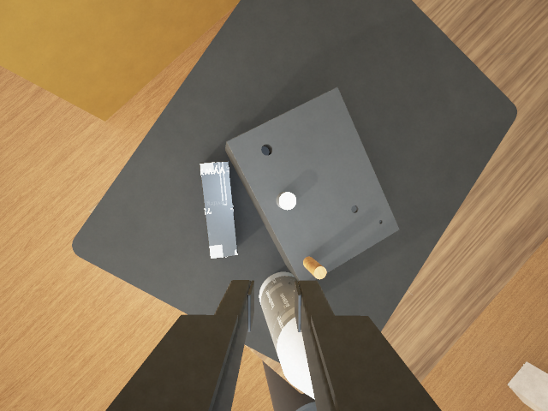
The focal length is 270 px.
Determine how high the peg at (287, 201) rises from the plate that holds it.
0.5 in.
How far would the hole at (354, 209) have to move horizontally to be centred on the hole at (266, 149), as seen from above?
4.4 in.
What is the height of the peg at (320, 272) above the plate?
1.3 in.
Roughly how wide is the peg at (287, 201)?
0.7 in.
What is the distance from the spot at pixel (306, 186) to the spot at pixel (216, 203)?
3.9 in.
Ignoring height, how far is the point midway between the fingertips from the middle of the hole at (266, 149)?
3.9 in.
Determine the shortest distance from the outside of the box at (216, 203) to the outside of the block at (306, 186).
0.2 in.
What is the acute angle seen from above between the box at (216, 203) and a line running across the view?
85°.
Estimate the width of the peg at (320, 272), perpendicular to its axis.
0.5 in.
